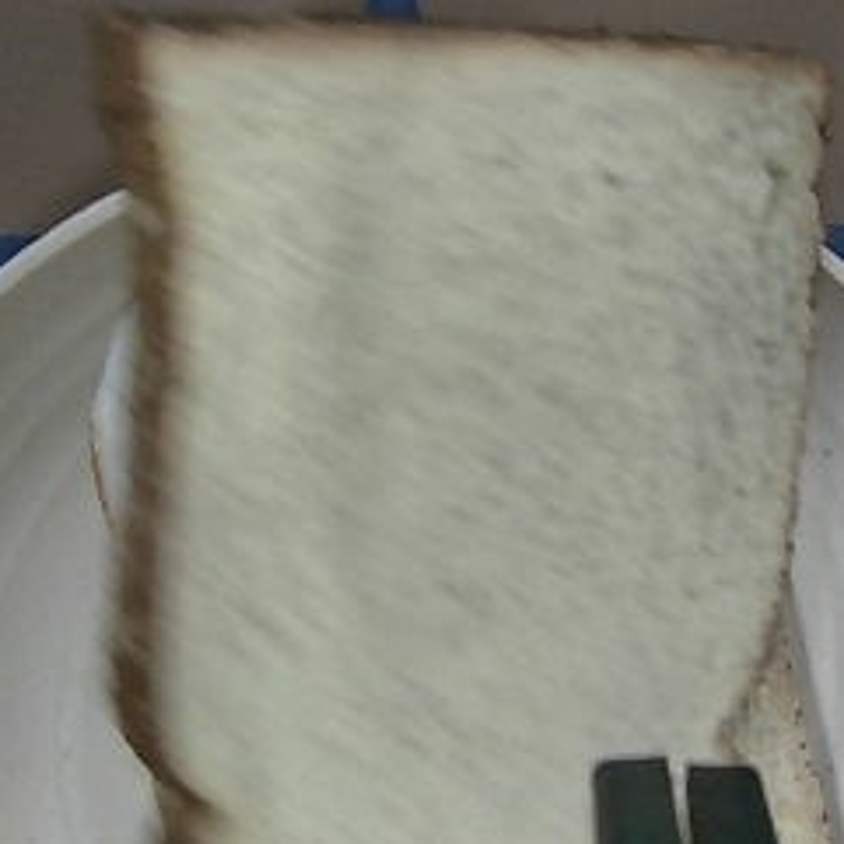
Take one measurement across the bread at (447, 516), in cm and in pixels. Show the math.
True size ≈ 9.2 cm
Edge pixels: (124, 519), (793, 513)
Size in the image = √((793 - 124)² + (519 - 513)²) = 669 px
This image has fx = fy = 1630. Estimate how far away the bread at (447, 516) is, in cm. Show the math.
Distance = focal length × true size / size in the image = 1630 × 9.2 / 669 = 22.4 cm
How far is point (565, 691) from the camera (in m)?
0.22
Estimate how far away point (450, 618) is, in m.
0.22
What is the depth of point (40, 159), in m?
0.26
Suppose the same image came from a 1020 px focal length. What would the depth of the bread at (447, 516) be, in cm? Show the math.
Distance = focal length × true size / size in the image = 1020 × 9.2 / 669 = 14.0 cm
